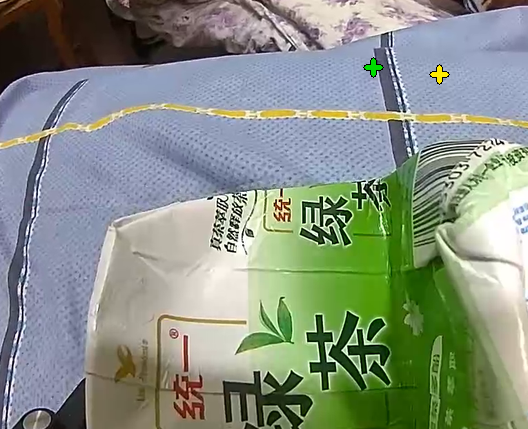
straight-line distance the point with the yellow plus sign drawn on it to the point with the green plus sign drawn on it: 30 mm
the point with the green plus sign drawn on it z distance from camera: 178 mm
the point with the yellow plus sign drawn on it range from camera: 170 mm
